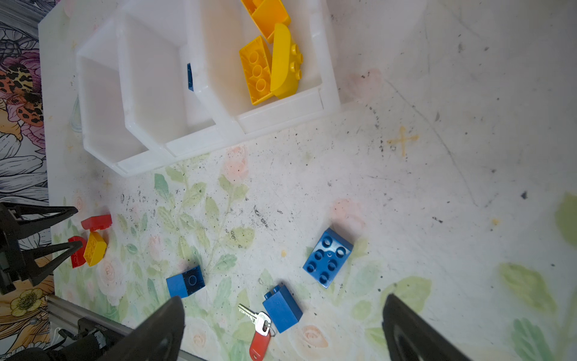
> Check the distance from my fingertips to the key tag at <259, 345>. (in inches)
8.8 inches
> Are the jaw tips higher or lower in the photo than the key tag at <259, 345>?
Higher
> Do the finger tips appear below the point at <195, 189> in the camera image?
Yes
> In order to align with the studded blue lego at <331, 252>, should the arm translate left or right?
Right
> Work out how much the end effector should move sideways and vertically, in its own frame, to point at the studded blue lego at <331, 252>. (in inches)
1.9 inches to the right, 2.3 inches down
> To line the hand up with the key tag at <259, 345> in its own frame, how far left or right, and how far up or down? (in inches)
1.3 inches to the left, 8.0 inches down
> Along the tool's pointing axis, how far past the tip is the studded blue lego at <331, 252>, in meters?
0.095 meters
